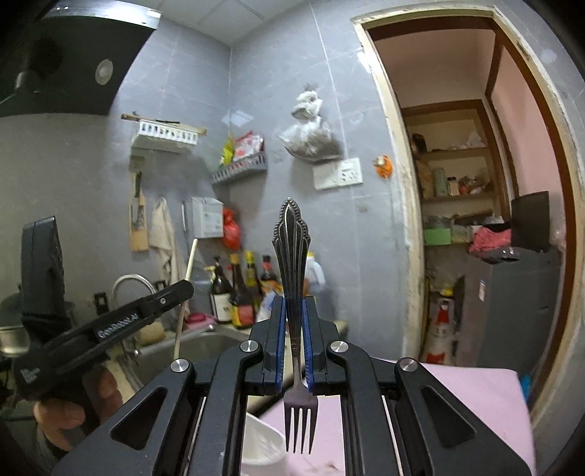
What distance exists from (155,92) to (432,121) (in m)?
2.09

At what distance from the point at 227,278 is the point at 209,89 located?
94.7cm

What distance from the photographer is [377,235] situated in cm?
66.1

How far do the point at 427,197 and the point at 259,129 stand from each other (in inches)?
57.08

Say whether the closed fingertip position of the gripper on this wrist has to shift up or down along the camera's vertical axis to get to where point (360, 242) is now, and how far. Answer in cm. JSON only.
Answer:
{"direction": "up", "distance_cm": 4.2}

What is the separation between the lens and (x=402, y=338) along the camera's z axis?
2.067 ft

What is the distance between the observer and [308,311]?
0.345 ft

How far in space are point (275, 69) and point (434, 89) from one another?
1530 mm

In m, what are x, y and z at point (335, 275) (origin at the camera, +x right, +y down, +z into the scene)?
(0.153, 0.105, 0.753)

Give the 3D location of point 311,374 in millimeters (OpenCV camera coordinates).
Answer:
(8, 46, 70)

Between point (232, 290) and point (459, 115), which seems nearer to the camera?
point (232, 290)

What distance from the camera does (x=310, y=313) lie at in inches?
4.08

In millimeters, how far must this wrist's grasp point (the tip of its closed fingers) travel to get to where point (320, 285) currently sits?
581

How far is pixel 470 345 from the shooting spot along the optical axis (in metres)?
0.88

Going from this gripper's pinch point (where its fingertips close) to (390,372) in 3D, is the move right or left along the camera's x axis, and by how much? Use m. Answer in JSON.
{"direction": "right", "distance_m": 0.036}

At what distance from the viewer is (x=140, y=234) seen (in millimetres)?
663

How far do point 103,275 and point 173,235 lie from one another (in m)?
0.30

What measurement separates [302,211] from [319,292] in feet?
0.97

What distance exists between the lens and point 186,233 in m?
0.83

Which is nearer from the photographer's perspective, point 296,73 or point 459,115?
point 296,73

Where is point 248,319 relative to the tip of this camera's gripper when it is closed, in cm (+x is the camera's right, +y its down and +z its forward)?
(-14.6, 22.2, 61.1)

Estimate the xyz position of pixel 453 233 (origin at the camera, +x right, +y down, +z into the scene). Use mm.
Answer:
(1298, -86, 1443)

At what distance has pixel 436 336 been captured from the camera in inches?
50.00

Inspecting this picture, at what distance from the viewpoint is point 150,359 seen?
53.5 cm

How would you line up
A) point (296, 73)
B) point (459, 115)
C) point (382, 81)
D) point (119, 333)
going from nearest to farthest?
point (119, 333) < point (382, 81) < point (296, 73) < point (459, 115)

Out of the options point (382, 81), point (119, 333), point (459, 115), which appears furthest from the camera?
point (459, 115)

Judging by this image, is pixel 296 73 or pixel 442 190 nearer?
pixel 296 73
